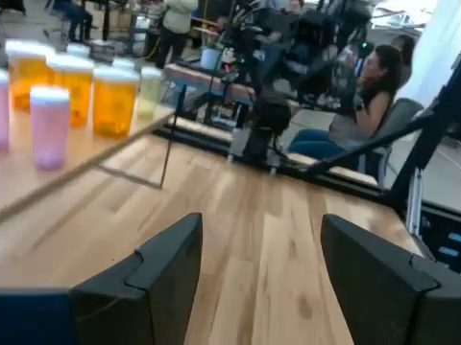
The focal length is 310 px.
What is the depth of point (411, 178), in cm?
73.0
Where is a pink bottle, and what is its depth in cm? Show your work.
Position in the image: (50, 103)
Edge pixels: (49, 86), (49, 169)
Size in the image = 169 - 86 = 83 px
Physical size ≈ 6.6 cm
Distance = focal length × physical size / size in the image = 310 × 6.6 / 83 = 24.7 cm
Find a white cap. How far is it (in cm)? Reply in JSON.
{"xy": [67, 62], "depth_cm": 31.8}
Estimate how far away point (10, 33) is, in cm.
427.1
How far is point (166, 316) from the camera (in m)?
0.066
